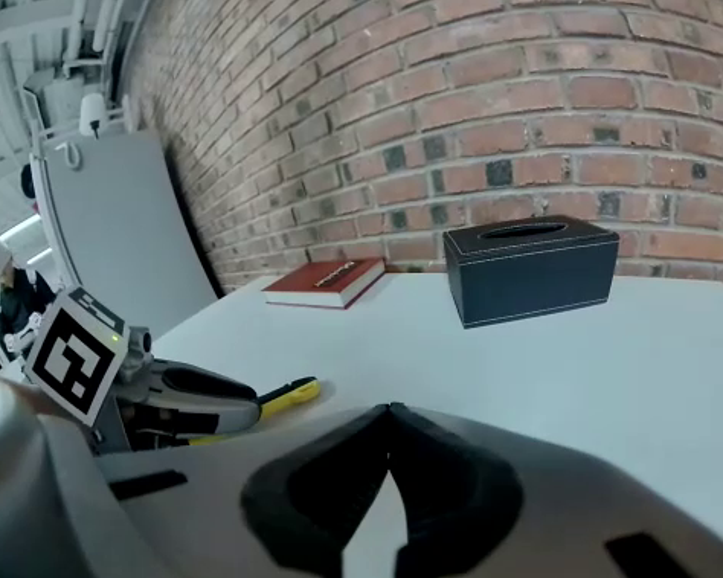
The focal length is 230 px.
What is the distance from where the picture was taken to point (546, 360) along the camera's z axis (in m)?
0.176

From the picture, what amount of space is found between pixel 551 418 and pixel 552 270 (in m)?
0.156

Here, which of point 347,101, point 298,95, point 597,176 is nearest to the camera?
point 597,176

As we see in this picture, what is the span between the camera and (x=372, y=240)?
1.621 feet

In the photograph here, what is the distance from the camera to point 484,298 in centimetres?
23.3

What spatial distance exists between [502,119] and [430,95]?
0.122 metres

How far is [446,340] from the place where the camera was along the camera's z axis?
0.253m

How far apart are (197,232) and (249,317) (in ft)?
2.652

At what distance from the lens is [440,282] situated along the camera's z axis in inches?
15.32

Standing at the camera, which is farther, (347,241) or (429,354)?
(347,241)

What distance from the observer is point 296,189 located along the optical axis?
21.36 inches

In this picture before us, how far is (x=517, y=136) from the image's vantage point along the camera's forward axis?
0.258 meters

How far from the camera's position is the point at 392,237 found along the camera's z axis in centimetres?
46.3

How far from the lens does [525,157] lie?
0.873 feet

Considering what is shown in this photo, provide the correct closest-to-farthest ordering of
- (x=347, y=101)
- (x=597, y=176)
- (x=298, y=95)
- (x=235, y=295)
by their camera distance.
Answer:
1. (x=597, y=176)
2. (x=347, y=101)
3. (x=298, y=95)
4. (x=235, y=295)

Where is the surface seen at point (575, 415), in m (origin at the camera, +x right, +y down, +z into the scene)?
(0.163, 0.101, 0.120)

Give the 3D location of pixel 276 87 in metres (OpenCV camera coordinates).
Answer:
(-0.212, -0.465, 0.430)

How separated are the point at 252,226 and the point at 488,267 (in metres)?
0.719

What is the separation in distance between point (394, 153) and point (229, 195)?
2.001 ft

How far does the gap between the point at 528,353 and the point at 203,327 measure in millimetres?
657

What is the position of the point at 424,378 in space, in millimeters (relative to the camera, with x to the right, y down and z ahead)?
(62, 90, 215)

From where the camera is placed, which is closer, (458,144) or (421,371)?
(421,371)

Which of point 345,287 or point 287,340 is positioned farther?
point 345,287
